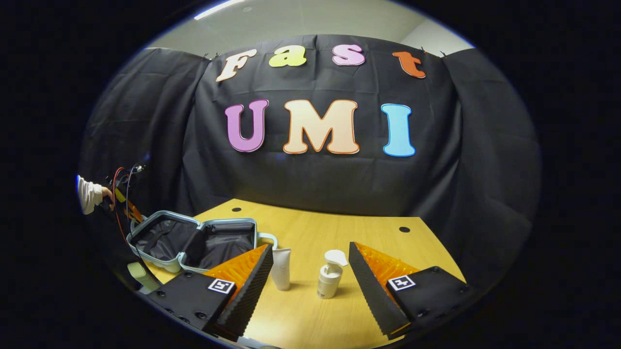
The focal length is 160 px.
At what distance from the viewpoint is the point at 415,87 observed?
554 mm

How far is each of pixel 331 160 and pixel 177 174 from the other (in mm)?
1099

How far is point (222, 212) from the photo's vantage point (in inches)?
28.17

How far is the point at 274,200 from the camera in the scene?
0.836 m

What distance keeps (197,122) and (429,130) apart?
1436mm

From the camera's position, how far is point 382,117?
62.8 cm

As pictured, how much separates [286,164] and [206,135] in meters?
0.609

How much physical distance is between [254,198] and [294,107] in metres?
0.601

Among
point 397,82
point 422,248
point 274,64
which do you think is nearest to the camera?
point 422,248

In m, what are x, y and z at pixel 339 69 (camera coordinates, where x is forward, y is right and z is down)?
(0.625, 0.154, -0.678)

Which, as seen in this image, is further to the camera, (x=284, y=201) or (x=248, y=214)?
(x=284, y=201)

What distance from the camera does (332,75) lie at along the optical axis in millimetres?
639

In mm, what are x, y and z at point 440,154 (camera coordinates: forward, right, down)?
(591, 676, -149)

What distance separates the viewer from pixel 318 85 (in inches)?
26.02

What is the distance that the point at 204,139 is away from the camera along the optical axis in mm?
819

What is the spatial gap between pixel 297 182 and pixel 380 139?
1.542 feet

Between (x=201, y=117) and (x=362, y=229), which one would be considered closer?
(x=362, y=229)

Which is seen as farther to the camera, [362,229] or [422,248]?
[362,229]

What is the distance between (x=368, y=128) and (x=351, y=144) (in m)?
0.122

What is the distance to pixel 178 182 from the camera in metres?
0.853

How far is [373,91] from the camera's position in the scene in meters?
0.615

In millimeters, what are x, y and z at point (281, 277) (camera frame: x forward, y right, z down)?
(269, -63, 239)

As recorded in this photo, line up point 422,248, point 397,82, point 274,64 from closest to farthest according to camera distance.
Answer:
point 422,248, point 397,82, point 274,64
